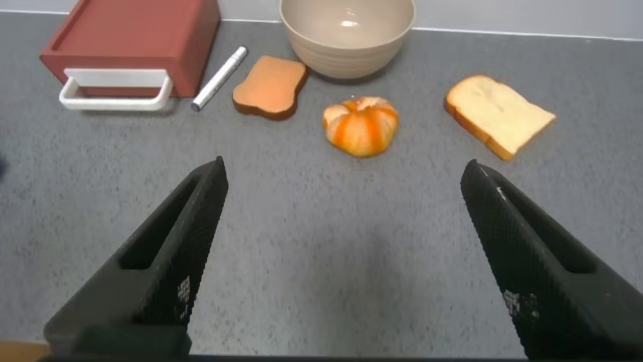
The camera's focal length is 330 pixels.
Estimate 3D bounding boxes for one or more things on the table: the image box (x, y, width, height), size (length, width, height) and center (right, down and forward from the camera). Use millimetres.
1. orange pumpkin bread: [324, 97, 75, 60]; [95, 93, 45]; [53, -74, 449] mm

